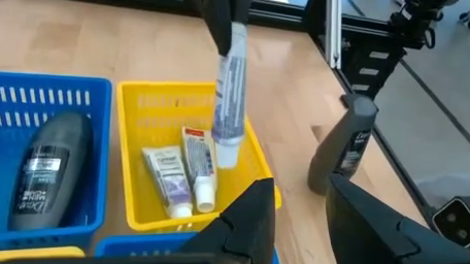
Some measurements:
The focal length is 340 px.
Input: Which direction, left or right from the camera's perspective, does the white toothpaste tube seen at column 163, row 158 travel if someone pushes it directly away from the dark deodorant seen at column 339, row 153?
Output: Left.
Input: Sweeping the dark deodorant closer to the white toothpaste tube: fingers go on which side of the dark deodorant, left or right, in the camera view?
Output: Right.
